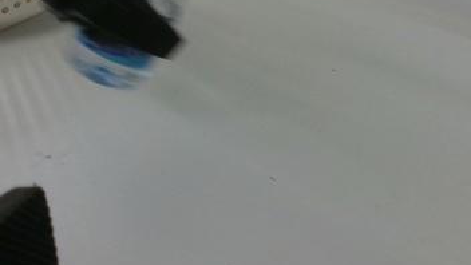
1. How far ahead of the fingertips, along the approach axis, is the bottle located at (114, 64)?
Approx. 33.8 cm
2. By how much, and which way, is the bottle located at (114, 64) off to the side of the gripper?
12.6 cm to the left
